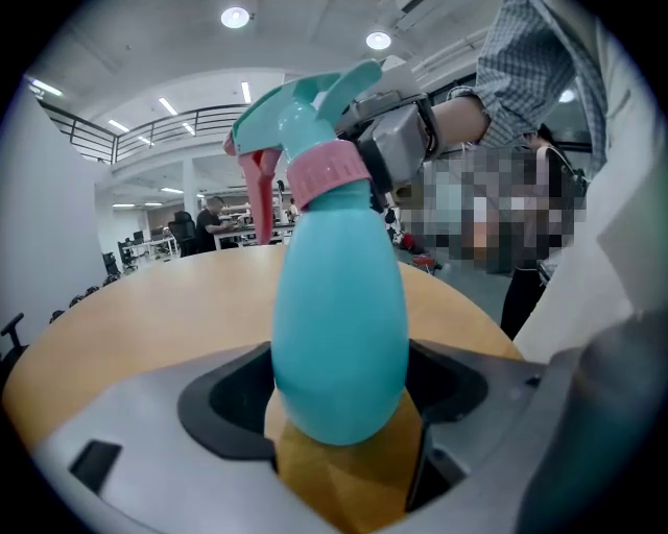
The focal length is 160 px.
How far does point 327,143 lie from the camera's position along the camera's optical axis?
0.054 metres

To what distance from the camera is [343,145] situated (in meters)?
0.055

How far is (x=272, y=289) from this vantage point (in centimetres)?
26.5

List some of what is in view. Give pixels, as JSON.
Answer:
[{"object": "spray bottle", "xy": [339, 334]}]

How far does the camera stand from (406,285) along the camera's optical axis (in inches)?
10.52

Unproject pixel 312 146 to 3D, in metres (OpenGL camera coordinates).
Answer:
(-0.010, 0.049, -0.055)

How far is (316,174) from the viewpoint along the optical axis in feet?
0.180

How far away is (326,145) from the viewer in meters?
0.054

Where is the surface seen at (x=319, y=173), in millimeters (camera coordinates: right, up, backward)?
(-6, 36, -55)

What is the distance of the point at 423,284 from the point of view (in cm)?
26.6

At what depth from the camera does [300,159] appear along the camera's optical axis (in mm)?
56
